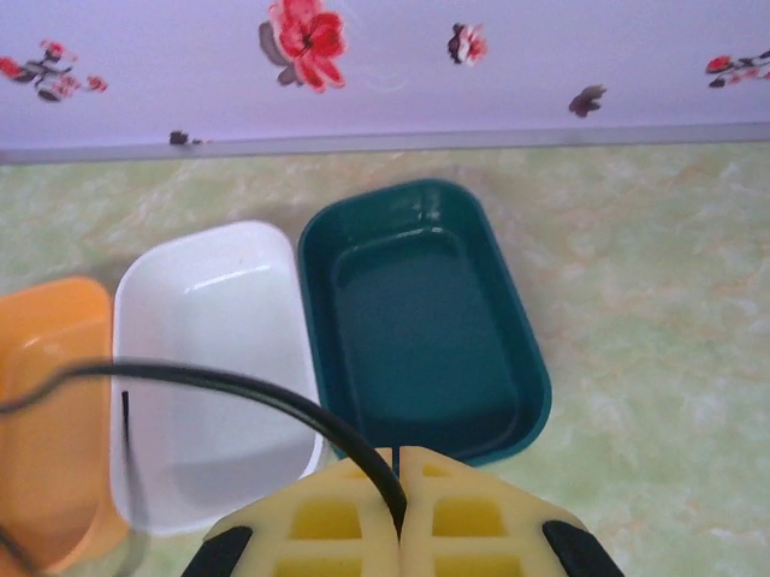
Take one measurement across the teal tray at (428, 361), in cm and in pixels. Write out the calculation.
Real size ≈ 16.4 cm
Edge pixels: (314, 362), (519, 299)
Size in the image = √((519 - 314)² + (362 - 299)²) = 214 px
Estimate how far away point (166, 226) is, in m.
0.521
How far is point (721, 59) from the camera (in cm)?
43.7
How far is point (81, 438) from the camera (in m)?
0.421
